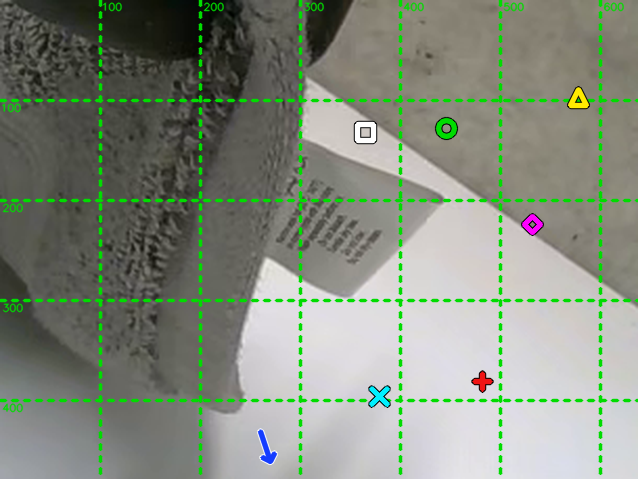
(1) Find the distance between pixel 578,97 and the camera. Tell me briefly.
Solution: Roughly 26 inches from the viewpoint.
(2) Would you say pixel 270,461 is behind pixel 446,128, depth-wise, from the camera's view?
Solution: No
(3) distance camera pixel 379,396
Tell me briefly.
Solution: I'd say 16 inches.
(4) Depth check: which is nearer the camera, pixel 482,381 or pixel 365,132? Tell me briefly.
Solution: Pretty sure it's pixel 482,381.
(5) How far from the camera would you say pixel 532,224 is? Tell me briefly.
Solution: Approximately 28 inches.
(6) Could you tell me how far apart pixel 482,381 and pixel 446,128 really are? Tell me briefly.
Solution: The distance is about 12 inches.
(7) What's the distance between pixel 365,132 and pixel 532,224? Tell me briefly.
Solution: Around 6 inches, point to point.
